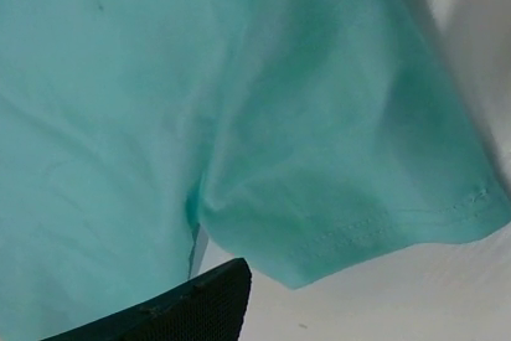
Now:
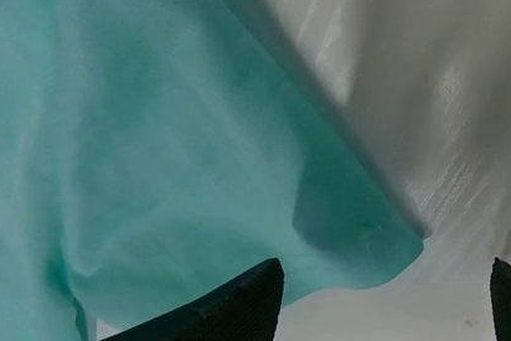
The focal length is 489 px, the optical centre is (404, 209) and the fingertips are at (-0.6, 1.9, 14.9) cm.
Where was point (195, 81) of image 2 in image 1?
[361, 50]
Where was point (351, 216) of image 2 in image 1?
[461, 178]
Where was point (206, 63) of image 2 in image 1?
[374, 37]
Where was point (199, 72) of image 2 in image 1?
[366, 44]
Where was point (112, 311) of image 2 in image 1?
[232, 242]
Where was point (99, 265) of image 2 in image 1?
[228, 202]
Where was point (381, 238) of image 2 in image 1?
[483, 200]
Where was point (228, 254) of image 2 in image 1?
[343, 205]
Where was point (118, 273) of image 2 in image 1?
[244, 210]
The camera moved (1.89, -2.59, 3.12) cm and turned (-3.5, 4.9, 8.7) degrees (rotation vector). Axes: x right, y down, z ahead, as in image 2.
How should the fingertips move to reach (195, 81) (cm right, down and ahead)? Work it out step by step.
In image 1: (361, 50)
Lens distortion: small
Corrected for the turn = (361, 50) rotated by (3.5, -4.9, -8.7) degrees = (290, 26)
Parallax in x = 290 - 195 = 95 px
Pixels from centre = 290 - 404 = -114 px
Depth = (focal length · move right - pixels from centre · move ahead) / parallax = (489 · 1.89 - (-114) · 3.12) / 95 = (924.21 - (-355.68)) / 95 = 1279.89 / 95 = 13.5 cm
Right of the camera = (x - centre x) · depth / focal length = (195 - 404) · 13.5 / 489 = -5.8 cm
Down from the camera = (y - centre y) · depth / focal length = (81 - 209) · 13.5 / 489 = -3.5 cm
From the fingertips = (right, down, depth) - fingertips = (-5.8, -3.5, 13.5) - (-0.6, 1.9, 14.9) = (-5.2, -5.4, -1.4) cm
Is that point where the fingertips would close? no
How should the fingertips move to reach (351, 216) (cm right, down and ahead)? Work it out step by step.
In image 1: (461, 178)
Lens distortion: small
Corrected for the turn = (461, 178) rotated by (3.5, -4.9, -8.7) degrees = (412, 143)
Parallax in y = 143 - 216 = -73 px
Pixels from centre = 143 - 209 = -66 px
Depth = (focal length · move down - pixels from centre · move ahead) / parallax = (489 · (-2.59) - (-66) · 3.12) / (-73) = (-1266.51 - (-205.92)) / (-73) = -1060.59 / (-73) = 14.5 cm
Right of the camera = (x - centre x) · depth / focal length = (351 - 404) · 14.5 / 489 = -1.6 cm
Down from the camera = (y - centre y) · depth / focal length = (216 - 209) · 14.5 / 489 = 0.2 cm
From the fingertips = (right, down, depth) - fingertips = (-1.6, 0.2, 14.5) - (-0.6, 1.9, 14.9) = (-1.0, -1.7, -0.4) cm
Is that point where the fingertips would close? maybe
